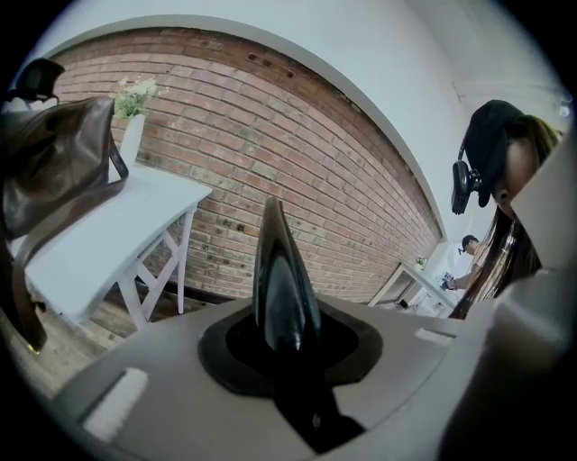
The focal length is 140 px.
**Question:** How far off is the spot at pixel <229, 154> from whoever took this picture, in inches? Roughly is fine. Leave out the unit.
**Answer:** 20

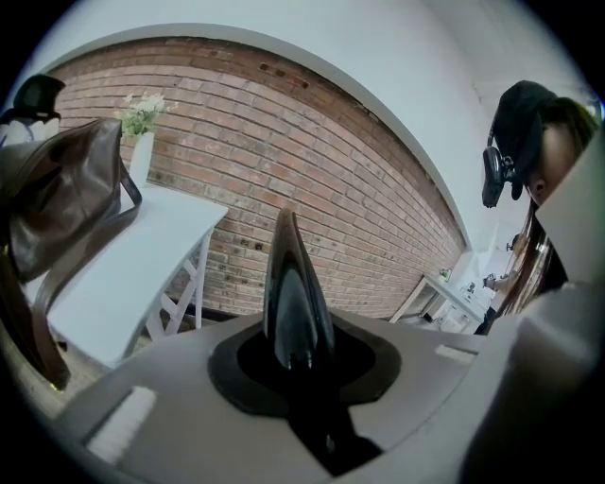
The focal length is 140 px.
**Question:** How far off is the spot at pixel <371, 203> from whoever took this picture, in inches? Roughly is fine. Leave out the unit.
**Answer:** 29

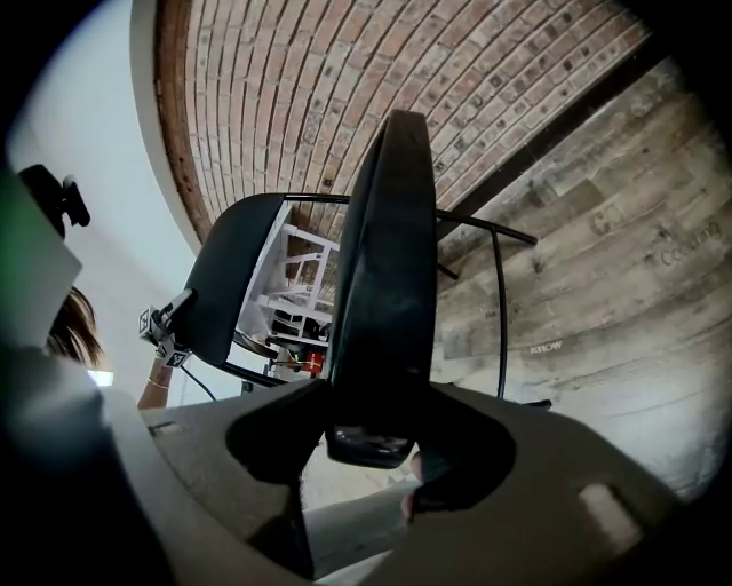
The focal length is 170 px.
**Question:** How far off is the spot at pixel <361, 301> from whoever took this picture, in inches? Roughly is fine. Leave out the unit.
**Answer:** 3

